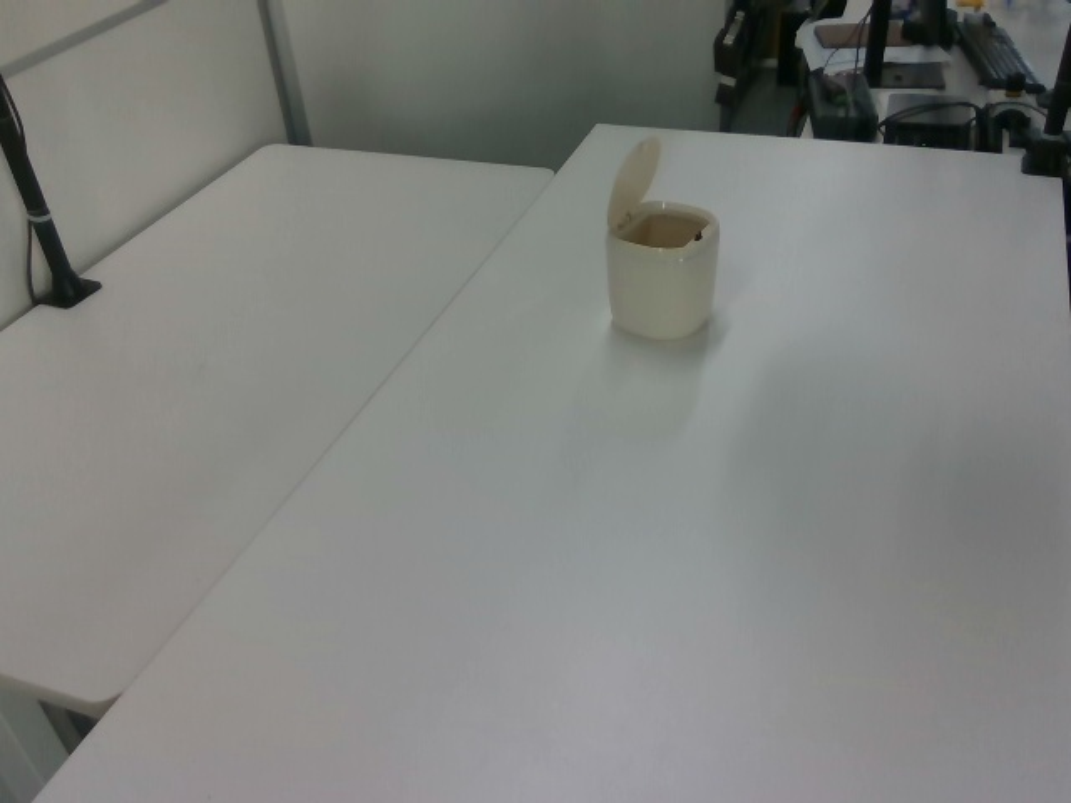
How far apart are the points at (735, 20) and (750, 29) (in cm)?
2.9
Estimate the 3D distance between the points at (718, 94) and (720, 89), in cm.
0.6
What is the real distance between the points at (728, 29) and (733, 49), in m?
0.022
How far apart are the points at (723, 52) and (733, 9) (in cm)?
4.2
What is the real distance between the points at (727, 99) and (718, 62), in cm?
5.4
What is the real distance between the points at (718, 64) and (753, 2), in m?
0.075
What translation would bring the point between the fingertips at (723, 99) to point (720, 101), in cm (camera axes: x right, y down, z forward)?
-0.5, 0.3, -0.5
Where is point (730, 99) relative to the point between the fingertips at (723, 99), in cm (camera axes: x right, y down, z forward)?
0.5, 0.3, -1.2
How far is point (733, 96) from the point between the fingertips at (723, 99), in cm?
1.6
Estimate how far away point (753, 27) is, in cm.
104.4
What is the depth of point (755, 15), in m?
1.040
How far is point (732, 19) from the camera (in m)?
1.030
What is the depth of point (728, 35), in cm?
102.5
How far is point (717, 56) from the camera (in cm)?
104.9
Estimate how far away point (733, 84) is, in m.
1.103
